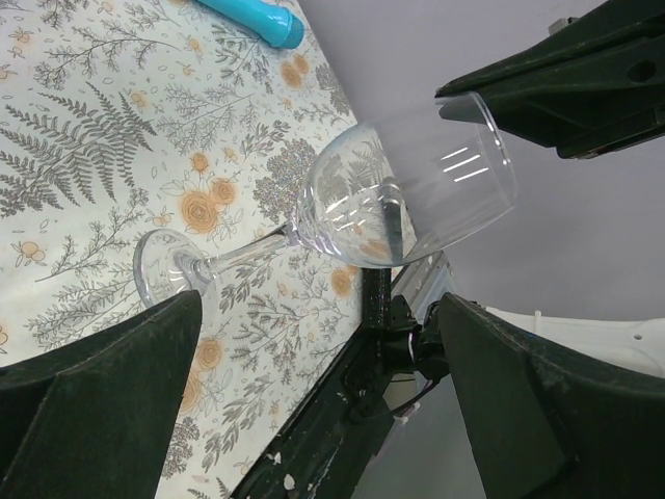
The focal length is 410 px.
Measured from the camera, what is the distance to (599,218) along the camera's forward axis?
24.48 inches

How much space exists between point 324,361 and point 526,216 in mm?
431

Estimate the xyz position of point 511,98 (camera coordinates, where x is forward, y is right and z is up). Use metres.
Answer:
(0.188, 0.087, 0.072)

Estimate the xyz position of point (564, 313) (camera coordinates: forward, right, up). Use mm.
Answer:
(735, 438, -109)

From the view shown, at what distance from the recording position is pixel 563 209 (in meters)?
0.643

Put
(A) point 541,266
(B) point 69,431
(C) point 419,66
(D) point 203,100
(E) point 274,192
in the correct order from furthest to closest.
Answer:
(A) point 541,266
(C) point 419,66
(E) point 274,192
(D) point 203,100
(B) point 69,431

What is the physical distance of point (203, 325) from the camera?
38.7 centimetres

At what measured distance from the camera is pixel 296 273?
0.498m

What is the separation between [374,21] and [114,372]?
690 millimetres

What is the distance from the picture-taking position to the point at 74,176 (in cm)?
33.4

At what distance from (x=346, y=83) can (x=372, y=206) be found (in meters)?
0.594

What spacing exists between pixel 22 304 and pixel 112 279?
0.214 ft

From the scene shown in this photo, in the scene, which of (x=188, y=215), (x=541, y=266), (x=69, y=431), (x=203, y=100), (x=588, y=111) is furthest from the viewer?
(x=541, y=266)

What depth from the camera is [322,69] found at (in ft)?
2.122

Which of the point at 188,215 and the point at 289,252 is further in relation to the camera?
the point at 289,252

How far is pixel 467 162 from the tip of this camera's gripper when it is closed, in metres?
0.092

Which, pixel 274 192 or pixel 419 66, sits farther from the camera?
pixel 419 66

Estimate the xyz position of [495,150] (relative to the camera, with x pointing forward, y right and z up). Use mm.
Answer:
(179, 75, 45)

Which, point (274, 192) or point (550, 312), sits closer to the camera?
point (274, 192)

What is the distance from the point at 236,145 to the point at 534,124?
1.116 feet

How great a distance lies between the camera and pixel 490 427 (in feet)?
0.345

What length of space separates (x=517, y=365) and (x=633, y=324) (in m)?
0.426

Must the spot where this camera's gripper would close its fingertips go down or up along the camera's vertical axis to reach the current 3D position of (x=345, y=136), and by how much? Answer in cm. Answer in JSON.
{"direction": "up", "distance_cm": 7.5}

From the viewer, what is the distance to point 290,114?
0.561 metres

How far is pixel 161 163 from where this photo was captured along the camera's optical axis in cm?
39.7

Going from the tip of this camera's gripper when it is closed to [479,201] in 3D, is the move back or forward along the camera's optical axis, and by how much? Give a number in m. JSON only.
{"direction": "forward", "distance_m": 0.033}

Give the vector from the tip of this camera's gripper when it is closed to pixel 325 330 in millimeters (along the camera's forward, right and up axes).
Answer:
(364, 3, -78)
